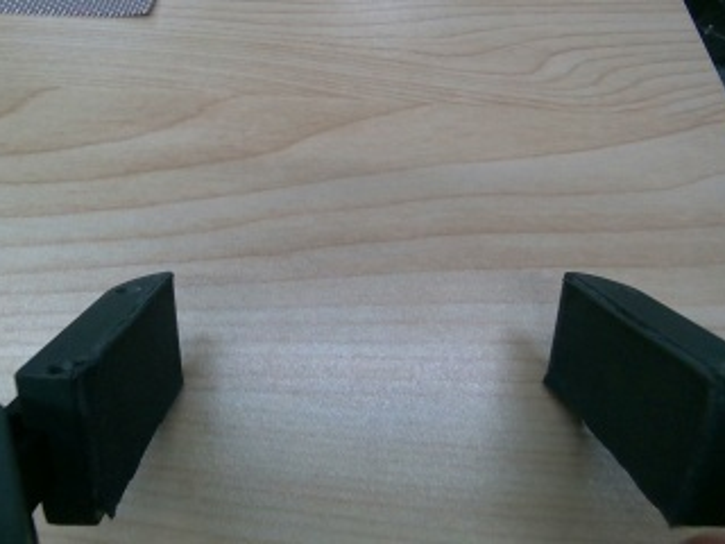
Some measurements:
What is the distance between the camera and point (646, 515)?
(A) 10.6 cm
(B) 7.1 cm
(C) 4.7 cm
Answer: A
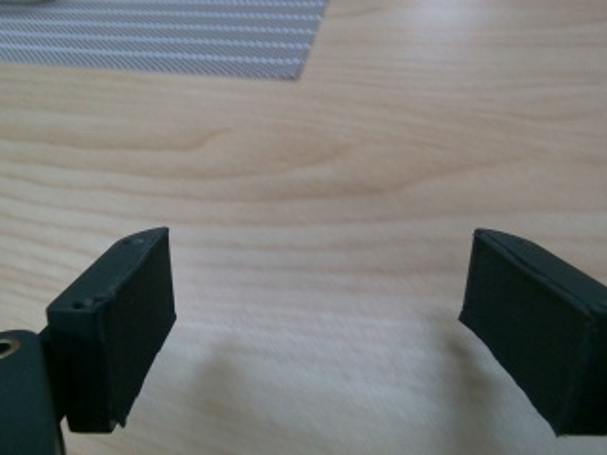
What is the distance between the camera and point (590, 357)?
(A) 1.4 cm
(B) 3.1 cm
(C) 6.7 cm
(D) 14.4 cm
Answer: C
